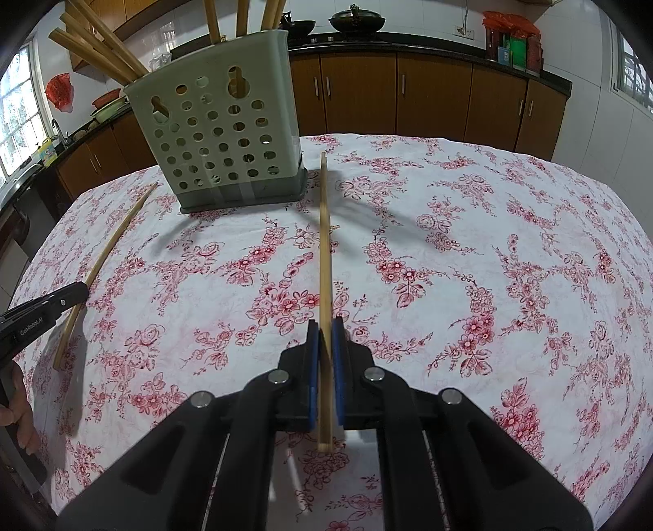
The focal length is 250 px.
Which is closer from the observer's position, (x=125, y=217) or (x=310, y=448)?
(x=310, y=448)

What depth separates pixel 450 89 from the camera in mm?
955

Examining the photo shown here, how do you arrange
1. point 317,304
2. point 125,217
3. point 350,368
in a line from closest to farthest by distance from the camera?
point 350,368, point 317,304, point 125,217

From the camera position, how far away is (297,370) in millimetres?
85

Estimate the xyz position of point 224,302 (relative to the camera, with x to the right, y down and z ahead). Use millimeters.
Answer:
(-64, 23, 151)

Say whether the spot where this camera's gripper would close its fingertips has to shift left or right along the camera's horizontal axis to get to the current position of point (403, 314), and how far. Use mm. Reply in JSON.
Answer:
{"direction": "right", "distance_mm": 43}

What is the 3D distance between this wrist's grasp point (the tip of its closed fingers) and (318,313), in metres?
0.016

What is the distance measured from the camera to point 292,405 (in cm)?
6.9

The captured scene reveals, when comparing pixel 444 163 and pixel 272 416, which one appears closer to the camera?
pixel 272 416

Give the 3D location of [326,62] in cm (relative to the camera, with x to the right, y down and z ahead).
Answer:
(1.0, -101.3, 94.3)

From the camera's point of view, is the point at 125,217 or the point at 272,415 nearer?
the point at 272,415

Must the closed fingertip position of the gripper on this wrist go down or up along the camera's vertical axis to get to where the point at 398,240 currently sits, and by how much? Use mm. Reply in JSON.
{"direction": "up", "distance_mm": 55}

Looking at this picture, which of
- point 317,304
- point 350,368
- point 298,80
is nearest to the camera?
point 350,368

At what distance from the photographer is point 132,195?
0.921 ft

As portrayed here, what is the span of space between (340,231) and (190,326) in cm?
12.4

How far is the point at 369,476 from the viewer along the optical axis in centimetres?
8.2

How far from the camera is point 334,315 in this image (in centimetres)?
14.0

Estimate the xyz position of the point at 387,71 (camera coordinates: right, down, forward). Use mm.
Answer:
(315, -977, 948)

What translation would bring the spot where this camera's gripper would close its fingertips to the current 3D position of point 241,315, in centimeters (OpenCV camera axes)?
(-5.1, -0.7, 1.5)

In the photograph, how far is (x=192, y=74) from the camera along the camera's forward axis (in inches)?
4.64

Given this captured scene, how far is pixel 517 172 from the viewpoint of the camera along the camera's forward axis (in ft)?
0.788

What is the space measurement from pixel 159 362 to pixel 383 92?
138.9 centimetres

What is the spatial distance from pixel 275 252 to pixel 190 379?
0.103 m

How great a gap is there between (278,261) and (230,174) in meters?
0.094

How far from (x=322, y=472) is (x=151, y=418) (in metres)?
0.102

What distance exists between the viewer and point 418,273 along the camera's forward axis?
6.01 inches
